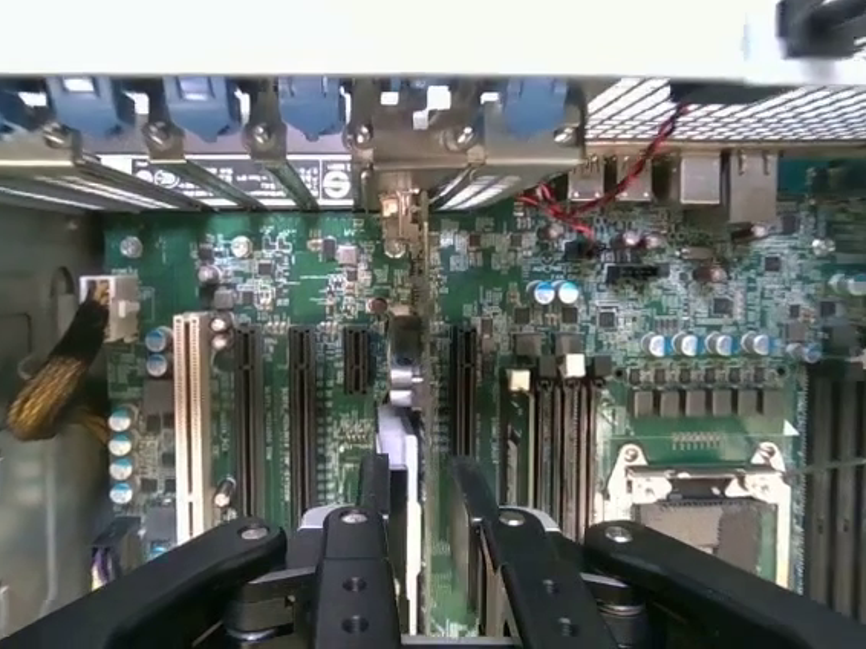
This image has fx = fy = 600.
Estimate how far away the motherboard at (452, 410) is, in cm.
23.4
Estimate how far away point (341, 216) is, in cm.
23.0
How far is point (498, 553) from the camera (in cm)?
9.4
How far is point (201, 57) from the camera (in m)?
0.08
